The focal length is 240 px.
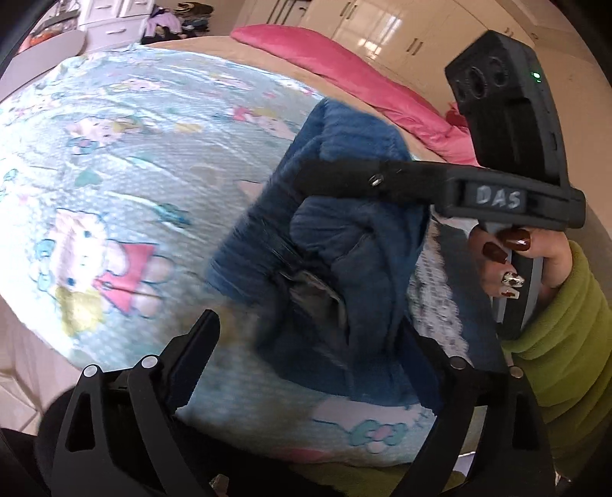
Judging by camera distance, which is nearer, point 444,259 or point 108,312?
point 108,312

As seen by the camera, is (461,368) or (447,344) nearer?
(461,368)

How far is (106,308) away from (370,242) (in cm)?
14.8

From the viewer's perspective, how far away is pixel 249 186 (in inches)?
7.92

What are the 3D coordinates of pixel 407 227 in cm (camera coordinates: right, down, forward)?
(4.6, -1.1, 9.6)

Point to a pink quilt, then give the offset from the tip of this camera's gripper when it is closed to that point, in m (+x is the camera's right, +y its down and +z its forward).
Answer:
(344, 65), offset (0.172, -0.820, 0.623)

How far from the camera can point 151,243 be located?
129mm

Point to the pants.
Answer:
(344, 245)

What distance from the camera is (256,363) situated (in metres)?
0.119

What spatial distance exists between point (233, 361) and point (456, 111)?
115.5cm

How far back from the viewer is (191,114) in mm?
236

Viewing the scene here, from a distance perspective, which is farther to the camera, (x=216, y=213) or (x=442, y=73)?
(x=442, y=73)

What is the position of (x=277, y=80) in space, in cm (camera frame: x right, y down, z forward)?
(-6.3, -41.3, 45.5)

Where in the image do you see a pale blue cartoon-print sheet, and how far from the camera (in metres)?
(126,161), 0.152 metres

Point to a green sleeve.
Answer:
(566,344)

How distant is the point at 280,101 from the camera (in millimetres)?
369

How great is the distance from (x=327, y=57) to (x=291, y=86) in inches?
22.20

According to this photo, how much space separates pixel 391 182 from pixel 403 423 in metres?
0.171

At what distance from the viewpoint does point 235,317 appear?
0.427 feet

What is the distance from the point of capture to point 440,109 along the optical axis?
6.553 ft

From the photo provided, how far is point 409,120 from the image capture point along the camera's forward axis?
737 millimetres
